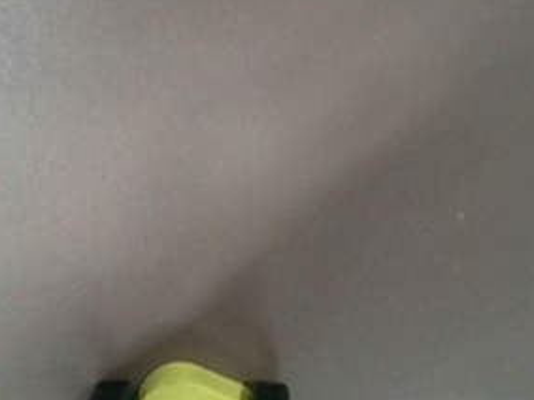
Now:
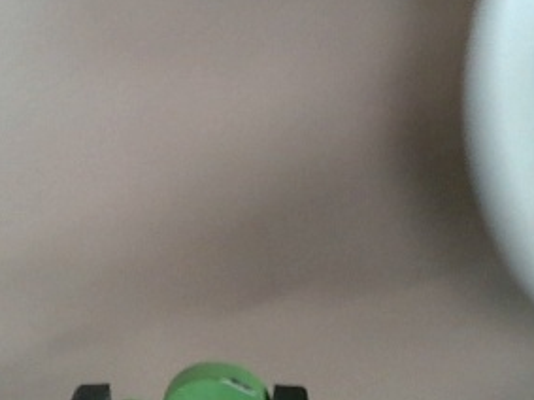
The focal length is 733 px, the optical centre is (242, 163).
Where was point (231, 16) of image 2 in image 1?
out of view
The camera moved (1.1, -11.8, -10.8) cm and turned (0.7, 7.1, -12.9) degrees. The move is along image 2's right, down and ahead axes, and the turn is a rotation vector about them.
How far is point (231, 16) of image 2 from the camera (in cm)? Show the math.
Same point in image 1: out of view, so can't triangulate
Depth by eye ≈ 20.8 cm
